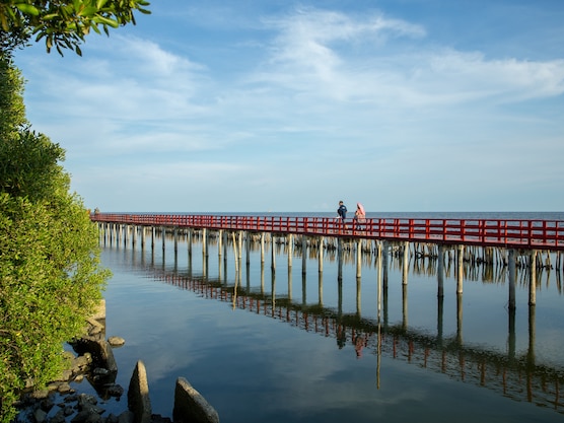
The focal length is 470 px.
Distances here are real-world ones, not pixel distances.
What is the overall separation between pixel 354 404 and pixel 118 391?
6.04 metres

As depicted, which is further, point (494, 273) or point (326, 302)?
point (494, 273)

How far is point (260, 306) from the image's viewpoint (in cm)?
2237

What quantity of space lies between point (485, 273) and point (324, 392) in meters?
23.7

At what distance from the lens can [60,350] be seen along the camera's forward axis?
10024mm

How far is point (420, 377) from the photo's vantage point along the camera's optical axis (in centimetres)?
1268

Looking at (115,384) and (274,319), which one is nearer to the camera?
(115,384)

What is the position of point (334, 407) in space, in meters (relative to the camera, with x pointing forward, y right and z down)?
(10.95, 1.23, 4.59)

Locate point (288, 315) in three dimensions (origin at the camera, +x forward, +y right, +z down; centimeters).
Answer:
(2042, 29, 457)

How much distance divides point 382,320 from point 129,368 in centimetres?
1028

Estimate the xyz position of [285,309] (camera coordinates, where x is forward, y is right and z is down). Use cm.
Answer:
(2162, 17, 455)

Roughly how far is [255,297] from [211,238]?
4332 cm

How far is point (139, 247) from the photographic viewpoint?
57.4m

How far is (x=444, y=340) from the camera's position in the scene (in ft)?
53.7

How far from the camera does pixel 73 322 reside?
11.0 meters

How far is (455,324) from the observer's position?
60.7ft

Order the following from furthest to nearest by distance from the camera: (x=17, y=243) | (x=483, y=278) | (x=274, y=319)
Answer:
1. (x=483, y=278)
2. (x=274, y=319)
3. (x=17, y=243)

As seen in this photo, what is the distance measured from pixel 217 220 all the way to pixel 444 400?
30.7 m

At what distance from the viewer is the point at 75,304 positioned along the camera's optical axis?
39.5ft

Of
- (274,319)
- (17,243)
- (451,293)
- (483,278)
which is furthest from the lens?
(483,278)

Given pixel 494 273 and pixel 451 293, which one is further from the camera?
pixel 494 273

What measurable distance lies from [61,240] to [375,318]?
12.8 m

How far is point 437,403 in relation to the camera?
36.0ft
